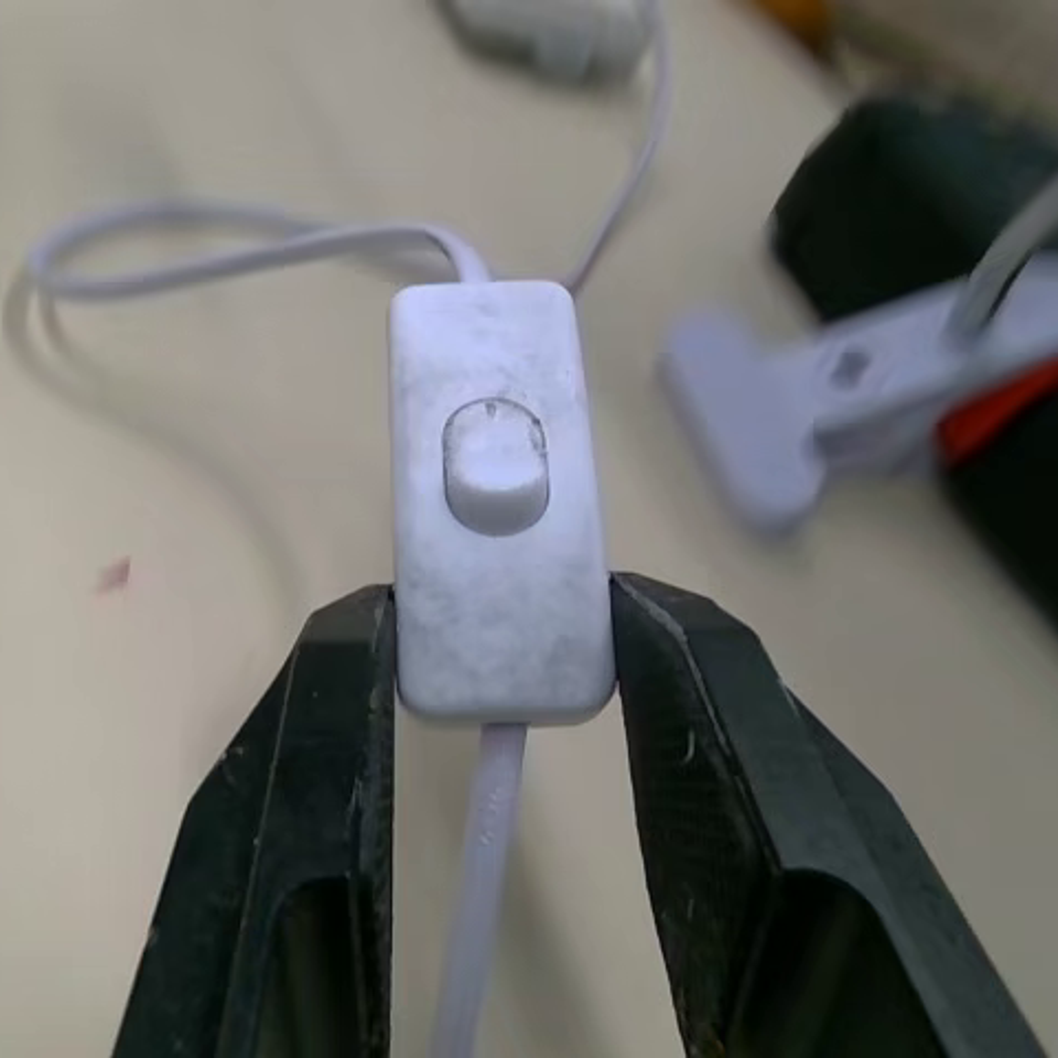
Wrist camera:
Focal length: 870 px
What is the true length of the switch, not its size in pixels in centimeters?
1.6 cm.

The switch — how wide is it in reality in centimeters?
1.1 cm.

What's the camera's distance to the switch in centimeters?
9.3 cm.

